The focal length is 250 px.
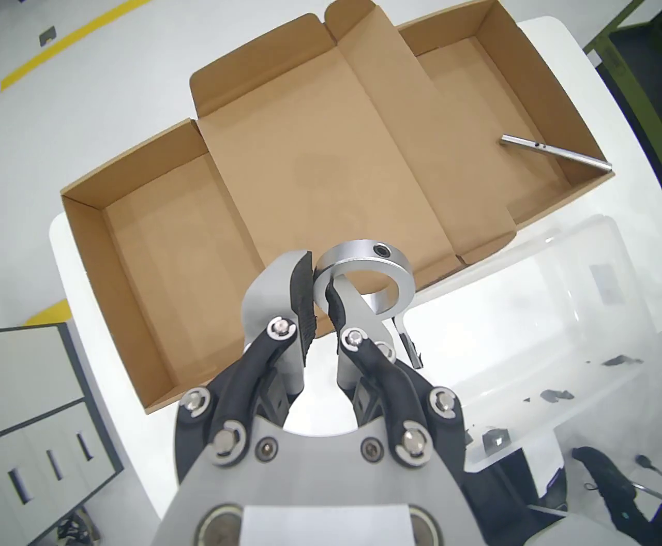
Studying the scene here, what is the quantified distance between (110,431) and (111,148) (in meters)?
1.371

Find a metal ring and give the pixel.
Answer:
(361, 252)

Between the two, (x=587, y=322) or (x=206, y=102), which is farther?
(x=587, y=322)

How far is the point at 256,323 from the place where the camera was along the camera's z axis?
97mm

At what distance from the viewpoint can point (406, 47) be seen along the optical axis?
0.271 metres

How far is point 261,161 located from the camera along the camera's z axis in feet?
1.000

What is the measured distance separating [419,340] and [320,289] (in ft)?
0.907

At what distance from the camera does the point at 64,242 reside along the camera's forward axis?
1.210 ft

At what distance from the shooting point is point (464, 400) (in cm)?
35.3

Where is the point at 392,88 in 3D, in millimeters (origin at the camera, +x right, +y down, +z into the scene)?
(87, -225, 286)

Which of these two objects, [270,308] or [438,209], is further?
[438,209]

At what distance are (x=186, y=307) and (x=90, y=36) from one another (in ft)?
6.343

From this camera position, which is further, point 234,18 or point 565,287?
point 234,18

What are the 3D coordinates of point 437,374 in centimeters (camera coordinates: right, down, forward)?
(17.0, 14.4, 35.5)

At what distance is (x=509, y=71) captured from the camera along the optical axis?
1.203 feet

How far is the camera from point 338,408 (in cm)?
35.1

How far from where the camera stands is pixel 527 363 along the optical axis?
35.5 centimetres

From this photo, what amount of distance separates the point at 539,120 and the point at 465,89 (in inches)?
5.05
